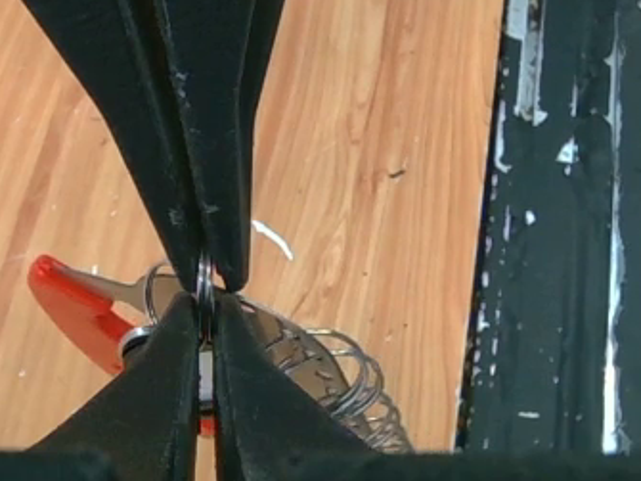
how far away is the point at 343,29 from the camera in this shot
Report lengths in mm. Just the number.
520
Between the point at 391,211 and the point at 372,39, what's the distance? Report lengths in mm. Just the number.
118
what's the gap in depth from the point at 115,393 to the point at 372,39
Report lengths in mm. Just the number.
421
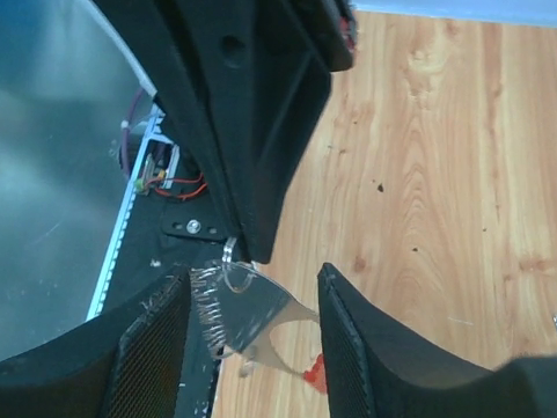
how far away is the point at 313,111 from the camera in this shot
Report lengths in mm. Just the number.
197
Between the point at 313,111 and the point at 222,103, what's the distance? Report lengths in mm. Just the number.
51
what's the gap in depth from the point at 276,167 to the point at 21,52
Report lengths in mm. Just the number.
429
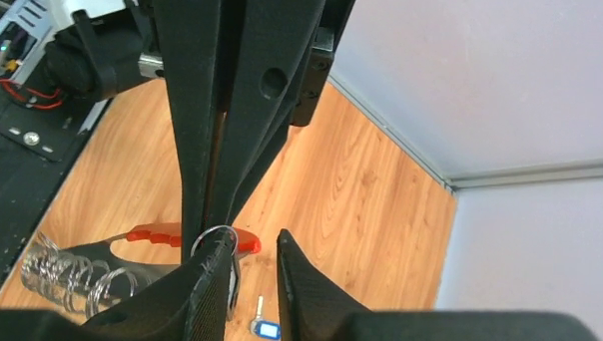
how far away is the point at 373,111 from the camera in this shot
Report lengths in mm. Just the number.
826
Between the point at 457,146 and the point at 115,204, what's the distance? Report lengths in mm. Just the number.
674
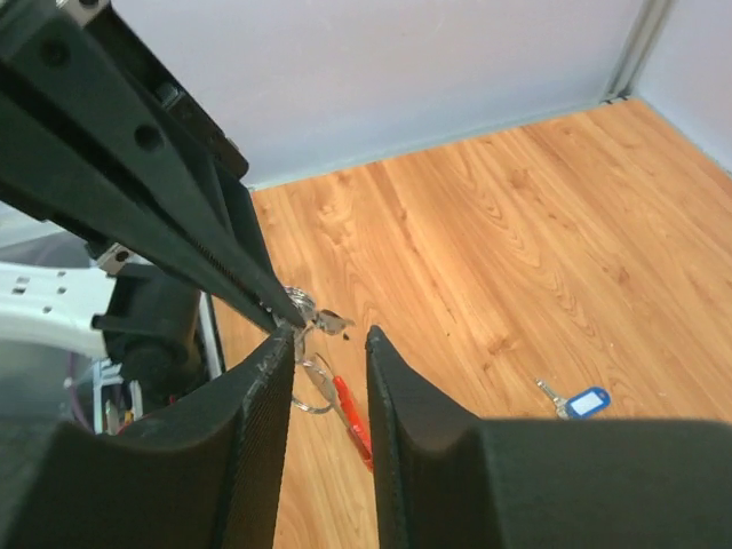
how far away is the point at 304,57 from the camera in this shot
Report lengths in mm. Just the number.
614
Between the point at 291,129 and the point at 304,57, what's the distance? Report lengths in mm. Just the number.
105
